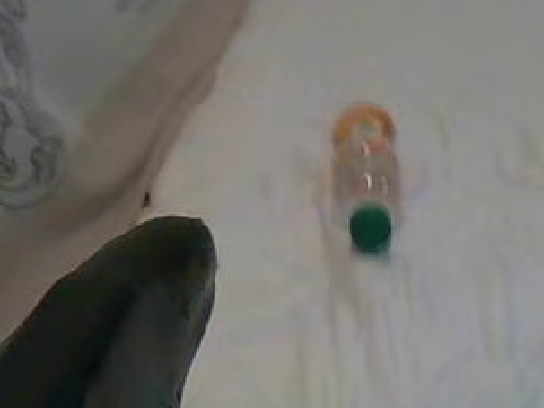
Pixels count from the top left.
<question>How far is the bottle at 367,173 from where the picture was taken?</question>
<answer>22.0 inches</answer>
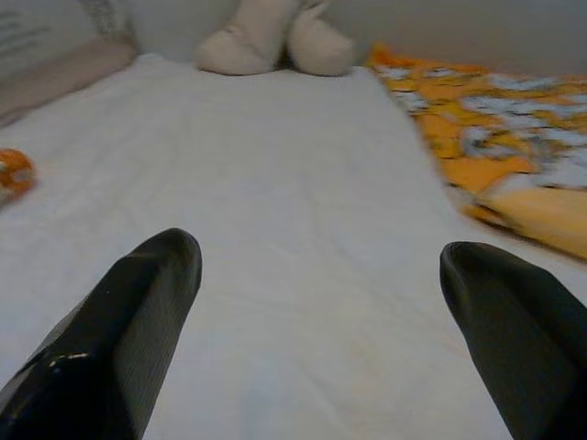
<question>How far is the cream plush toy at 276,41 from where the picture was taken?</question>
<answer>40.9 inches</answer>
